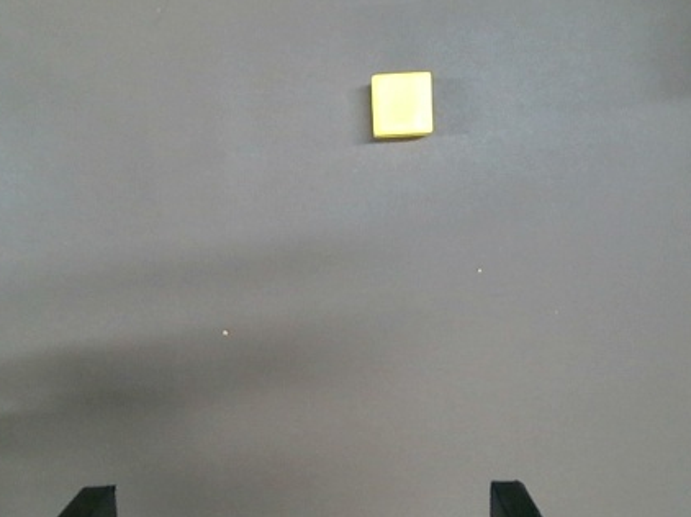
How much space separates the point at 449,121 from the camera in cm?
55.9

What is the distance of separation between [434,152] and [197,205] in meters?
0.22

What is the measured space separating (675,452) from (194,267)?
48.3 cm

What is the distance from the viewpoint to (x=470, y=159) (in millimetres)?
563

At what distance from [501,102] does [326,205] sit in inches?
7.04

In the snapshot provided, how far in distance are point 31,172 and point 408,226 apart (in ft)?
1.15

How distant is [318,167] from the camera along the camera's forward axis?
57.0 centimetres

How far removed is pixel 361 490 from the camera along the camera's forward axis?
60.8cm

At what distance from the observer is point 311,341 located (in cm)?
59.1

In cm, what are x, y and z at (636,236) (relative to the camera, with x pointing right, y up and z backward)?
(26.0, 2.0, -56.5)

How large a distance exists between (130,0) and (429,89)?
0.28 m

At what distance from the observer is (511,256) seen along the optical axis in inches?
22.53

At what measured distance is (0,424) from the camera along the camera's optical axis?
614 millimetres

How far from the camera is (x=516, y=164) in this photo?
56.2 centimetres

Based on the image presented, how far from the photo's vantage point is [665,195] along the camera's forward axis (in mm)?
559

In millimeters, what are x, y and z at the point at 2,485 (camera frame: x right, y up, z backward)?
(-341, -226, -623)

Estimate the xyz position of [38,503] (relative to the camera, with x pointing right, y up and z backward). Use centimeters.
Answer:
(-30.6, -24.4, -62.4)

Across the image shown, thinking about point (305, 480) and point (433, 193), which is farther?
point (305, 480)

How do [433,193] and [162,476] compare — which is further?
[162,476]

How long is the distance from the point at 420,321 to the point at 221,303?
0.604ft

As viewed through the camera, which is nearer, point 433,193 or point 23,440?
point 433,193
